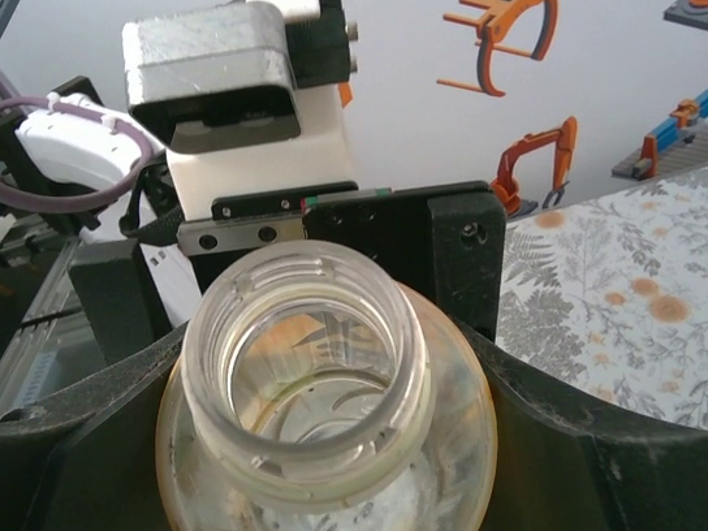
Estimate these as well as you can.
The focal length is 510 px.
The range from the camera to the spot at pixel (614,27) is 27 in.
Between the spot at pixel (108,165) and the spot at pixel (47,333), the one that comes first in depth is the spot at pixel (108,165).
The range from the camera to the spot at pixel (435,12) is 26 in.
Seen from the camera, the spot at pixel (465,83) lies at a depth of 28 in.
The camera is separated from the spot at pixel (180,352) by 4 in.
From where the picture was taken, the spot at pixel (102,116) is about 15 in away.
